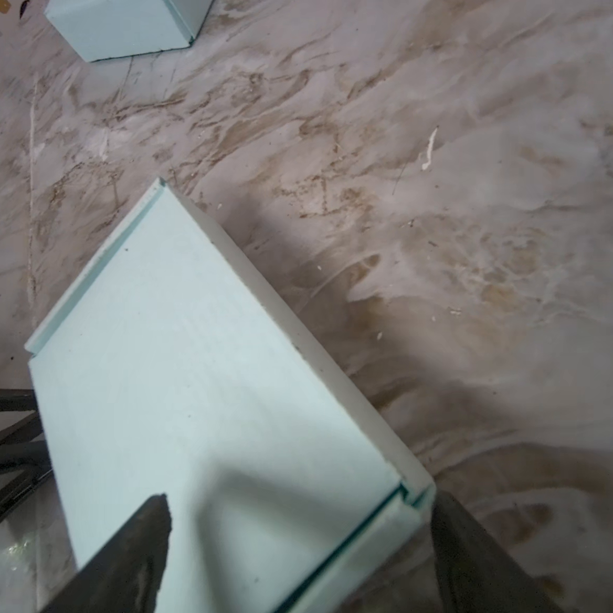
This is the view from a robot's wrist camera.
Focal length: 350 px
Measured from the camera, the lid at pixel column 196, row 382 is 116 mm away.
To aim the arm at the lid at pixel column 196, row 382, jog it 33 mm left and 16 mm up.
